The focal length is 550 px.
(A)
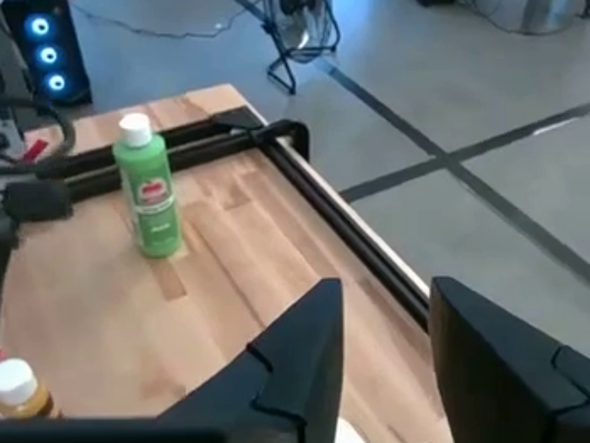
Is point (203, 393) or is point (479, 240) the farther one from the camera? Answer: point (479, 240)
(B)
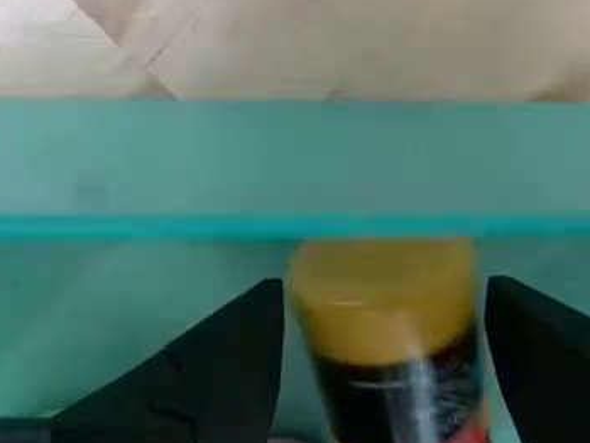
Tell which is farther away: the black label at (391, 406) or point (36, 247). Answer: point (36, 247)
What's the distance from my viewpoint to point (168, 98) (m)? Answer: 0.11
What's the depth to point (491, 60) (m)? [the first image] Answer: 2.97
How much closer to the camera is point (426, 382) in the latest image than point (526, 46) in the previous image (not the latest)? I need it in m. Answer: 3.02
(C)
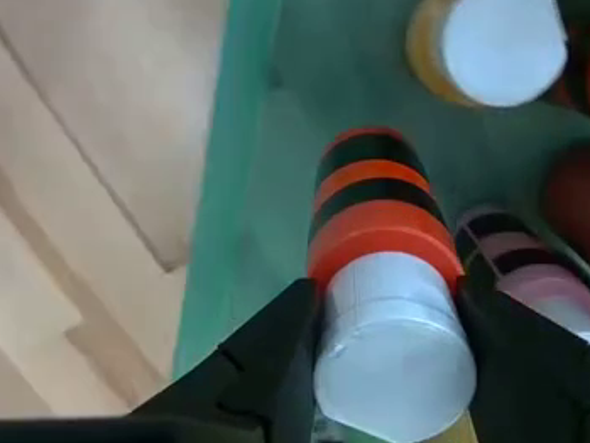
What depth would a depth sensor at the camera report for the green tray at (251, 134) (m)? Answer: 0.22
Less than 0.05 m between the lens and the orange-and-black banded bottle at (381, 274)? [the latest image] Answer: No.
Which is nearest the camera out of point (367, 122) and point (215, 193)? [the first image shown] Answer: point (215, 193)
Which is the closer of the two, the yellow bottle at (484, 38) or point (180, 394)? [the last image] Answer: point (180, 394)
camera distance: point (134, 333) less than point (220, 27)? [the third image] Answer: No.
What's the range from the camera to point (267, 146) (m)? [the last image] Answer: 0.22
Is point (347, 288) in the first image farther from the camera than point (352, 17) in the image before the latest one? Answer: Yes.
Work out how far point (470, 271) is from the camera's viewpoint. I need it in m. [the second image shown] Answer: 0.09
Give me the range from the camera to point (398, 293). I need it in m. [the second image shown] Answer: 0.08
